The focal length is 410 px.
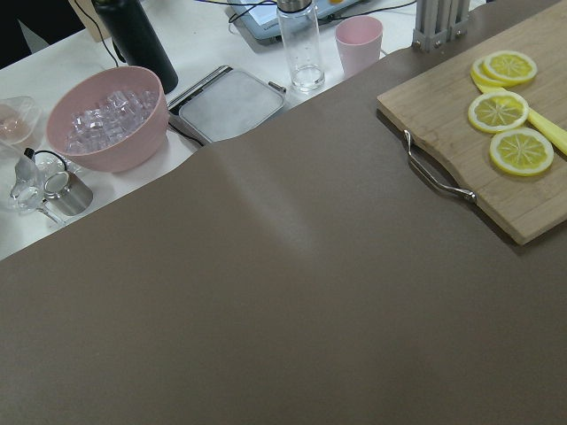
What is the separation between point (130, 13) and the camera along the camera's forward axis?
660mm

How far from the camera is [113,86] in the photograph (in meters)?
0.709

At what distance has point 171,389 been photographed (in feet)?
1.259

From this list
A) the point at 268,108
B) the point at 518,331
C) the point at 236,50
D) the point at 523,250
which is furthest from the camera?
the point at 236,50

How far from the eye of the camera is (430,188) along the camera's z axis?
441 millimetres

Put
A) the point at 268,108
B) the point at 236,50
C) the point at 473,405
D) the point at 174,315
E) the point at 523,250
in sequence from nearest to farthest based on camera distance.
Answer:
1. the point at 473,405
2. the point at 523,250
3. the point at 174,315
4. the point at 268,108
5. the point at 236,50

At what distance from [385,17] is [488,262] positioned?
1.910 feet

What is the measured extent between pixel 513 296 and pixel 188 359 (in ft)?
0.998

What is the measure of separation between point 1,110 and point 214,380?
699mm

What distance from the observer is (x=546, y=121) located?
0.425 metres

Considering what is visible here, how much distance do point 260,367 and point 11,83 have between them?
93.2 centimetres

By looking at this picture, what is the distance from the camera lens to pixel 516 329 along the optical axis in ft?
1.146

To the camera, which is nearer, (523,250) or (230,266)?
(523,250)

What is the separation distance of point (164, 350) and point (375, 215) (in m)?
0.254

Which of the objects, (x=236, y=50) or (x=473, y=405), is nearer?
(x=473, y=405)

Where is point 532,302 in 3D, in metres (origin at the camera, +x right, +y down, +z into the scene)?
(0.216, 0.076, 0.358)

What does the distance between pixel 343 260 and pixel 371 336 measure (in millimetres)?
80

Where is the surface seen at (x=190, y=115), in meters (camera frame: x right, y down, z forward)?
(-0.155, -0.166, 0.687)

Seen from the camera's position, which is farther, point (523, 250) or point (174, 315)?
point (174, 315)

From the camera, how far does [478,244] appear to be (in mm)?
396

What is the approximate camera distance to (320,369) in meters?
0.366

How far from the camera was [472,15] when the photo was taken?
0.566 meters

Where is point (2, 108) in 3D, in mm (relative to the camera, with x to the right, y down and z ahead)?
(-530, -200, 770)
